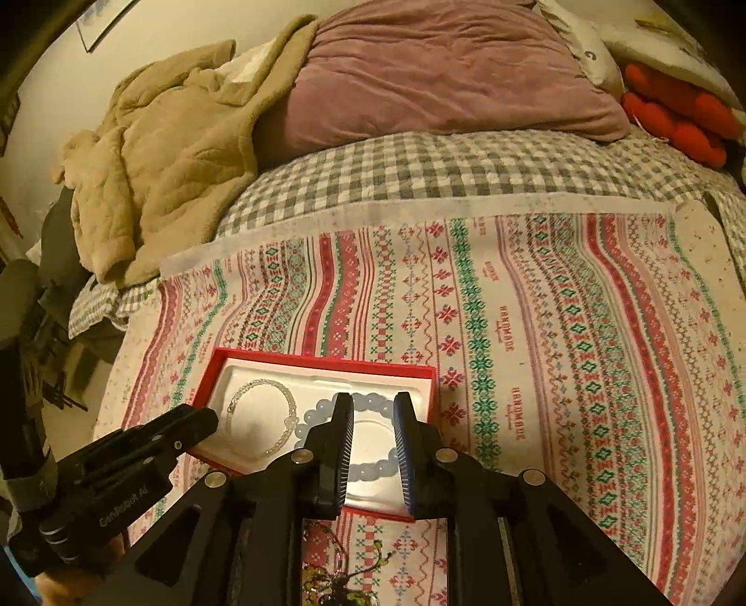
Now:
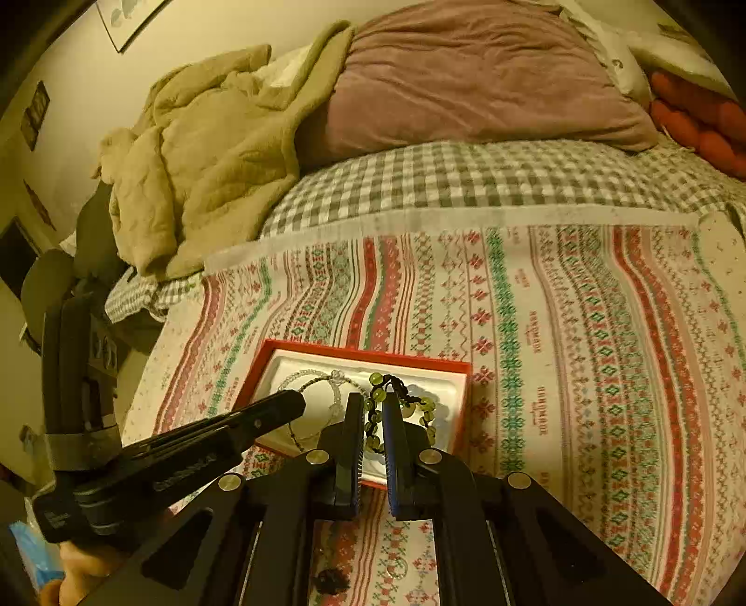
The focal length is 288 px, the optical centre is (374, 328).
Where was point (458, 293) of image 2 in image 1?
[420, 290]
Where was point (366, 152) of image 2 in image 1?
[326, 147]
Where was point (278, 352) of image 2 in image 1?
[229, 361]
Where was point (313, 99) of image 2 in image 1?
[273, 92]
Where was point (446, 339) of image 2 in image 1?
[409, 339]
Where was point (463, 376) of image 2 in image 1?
[428, 382]
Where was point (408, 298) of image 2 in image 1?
[367, 296]
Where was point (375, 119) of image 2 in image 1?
[336, 111]
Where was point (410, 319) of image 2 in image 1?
[369, 319]
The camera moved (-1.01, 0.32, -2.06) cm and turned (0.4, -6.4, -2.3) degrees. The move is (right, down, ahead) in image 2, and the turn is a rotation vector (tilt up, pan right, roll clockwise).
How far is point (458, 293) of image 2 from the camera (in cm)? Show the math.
Match in image 1: (420, 290)
Lens distortion: small
Corrected for the turn = (420, 290) rotated by (-0.4, 6.4, 2.3) degrees = (455, 294)
Shift in x = 455 - 458 = -3 px, too small to triangulate
Depth by eye ≈ 28.5 cm
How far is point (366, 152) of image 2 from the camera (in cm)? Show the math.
Match in image 1: (326, 147)
Lens distortion: too large to triangulate
Depth by eye ≈ 49.3 cm
